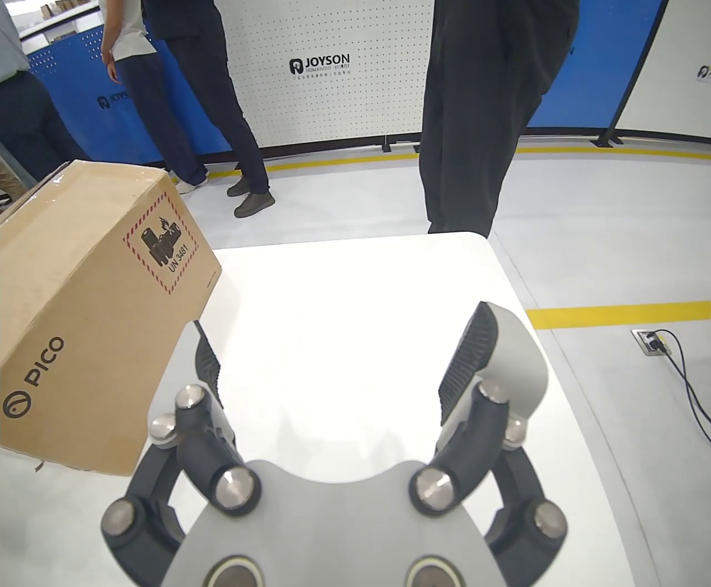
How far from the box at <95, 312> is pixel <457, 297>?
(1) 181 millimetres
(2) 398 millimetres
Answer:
2
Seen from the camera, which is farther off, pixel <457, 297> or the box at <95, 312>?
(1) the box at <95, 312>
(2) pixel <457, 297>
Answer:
2
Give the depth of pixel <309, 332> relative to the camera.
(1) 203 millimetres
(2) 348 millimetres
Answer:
2
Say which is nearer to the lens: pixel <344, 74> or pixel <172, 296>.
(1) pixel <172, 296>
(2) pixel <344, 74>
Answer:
1
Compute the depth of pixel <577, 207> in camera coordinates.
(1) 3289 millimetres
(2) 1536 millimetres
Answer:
2
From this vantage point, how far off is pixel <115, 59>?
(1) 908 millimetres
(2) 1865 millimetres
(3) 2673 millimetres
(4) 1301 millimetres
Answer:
4
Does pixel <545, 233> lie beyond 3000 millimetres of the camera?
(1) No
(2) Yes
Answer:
1
